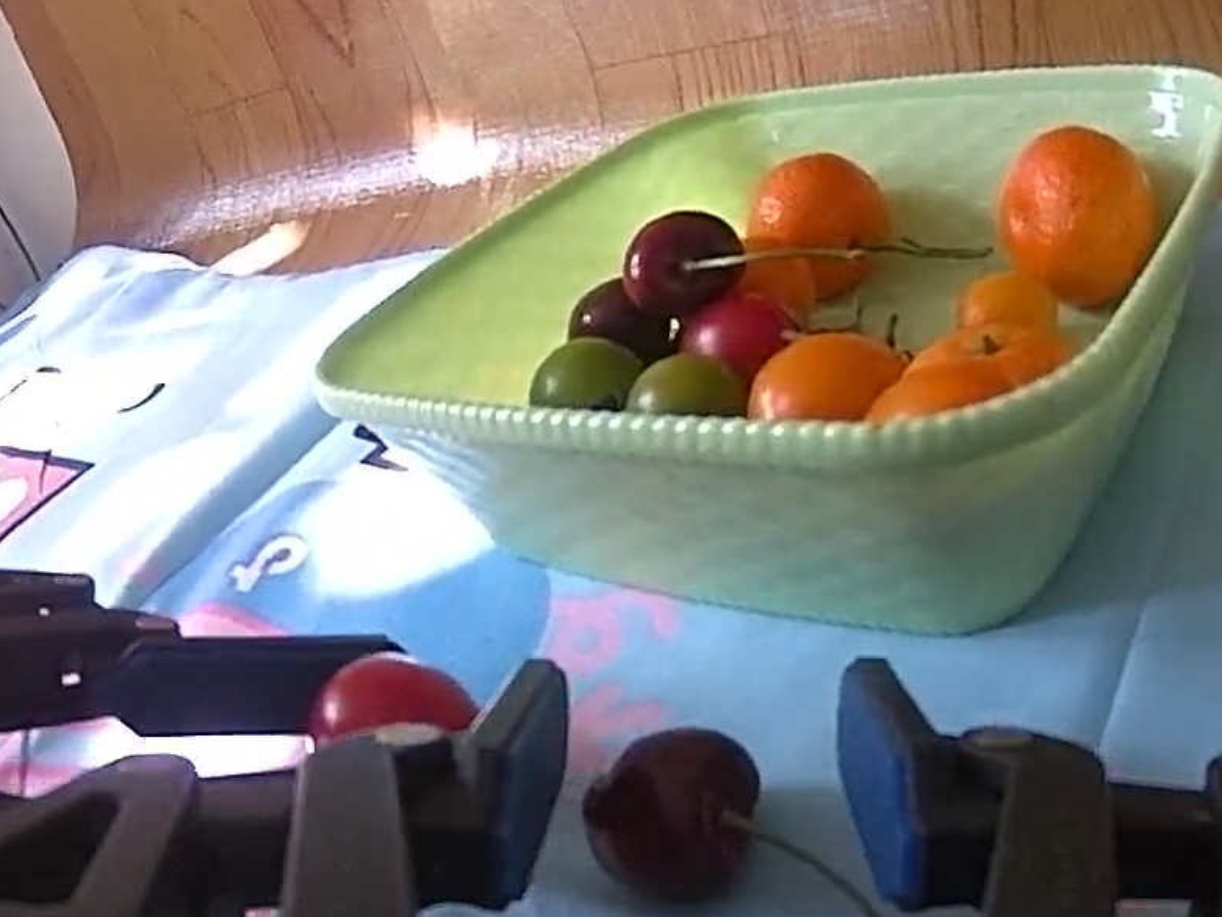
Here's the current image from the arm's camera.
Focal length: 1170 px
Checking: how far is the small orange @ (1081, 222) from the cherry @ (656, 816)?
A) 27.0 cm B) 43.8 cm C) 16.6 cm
C

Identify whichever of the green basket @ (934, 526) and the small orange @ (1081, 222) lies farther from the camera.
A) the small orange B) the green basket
A

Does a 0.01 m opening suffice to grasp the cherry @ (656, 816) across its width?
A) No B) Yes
A

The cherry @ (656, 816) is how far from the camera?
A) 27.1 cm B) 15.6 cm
B

